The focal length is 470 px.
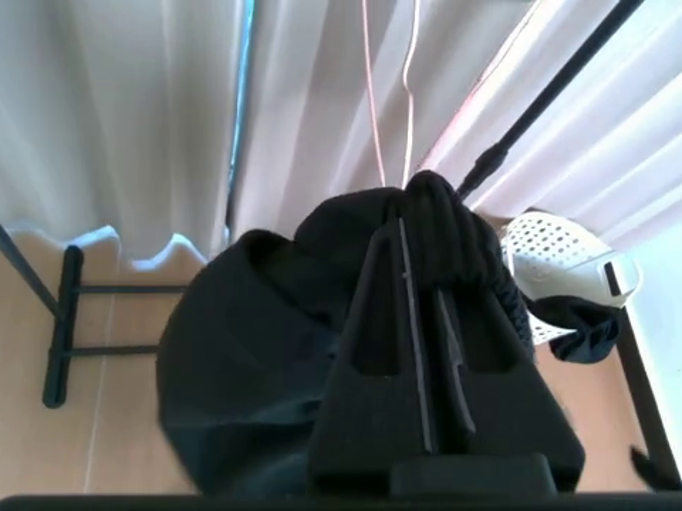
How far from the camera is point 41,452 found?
3.655 feet

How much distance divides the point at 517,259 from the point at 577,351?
438mm

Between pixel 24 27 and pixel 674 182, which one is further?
pixel 674 182

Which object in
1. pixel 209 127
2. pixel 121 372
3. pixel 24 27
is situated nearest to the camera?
pixel 24 27

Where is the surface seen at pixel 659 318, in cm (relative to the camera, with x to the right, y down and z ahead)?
(109.9, 21.8, 150.9)

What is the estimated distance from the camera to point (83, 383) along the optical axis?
1.197 metres

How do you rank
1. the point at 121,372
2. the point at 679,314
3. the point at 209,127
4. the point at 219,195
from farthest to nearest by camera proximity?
1. the point at 679,314
2. the point at 121,372
3. the point at 219,195
4. the point at 209,127

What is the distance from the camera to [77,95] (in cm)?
86.7

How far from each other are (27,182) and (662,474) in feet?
6.593

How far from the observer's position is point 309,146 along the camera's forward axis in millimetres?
1034

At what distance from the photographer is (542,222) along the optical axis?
4.690ft

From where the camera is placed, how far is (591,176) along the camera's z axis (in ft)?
3.906

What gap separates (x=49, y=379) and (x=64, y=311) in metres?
0.169

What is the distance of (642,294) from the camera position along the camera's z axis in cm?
157.5

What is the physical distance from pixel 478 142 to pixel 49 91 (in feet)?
2.822

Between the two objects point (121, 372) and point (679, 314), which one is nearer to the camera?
point (121, 372)

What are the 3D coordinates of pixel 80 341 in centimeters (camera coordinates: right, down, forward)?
(-65.9, 21.9, 123.7)

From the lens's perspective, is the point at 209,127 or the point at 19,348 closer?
the point at 209,127

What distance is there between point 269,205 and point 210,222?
150 millimetres

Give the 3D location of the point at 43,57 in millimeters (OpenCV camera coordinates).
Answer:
(-473, -317, 782)

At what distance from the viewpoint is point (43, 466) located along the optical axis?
3.617 feet

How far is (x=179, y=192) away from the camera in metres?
1.175

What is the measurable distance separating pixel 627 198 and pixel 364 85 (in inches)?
36.92
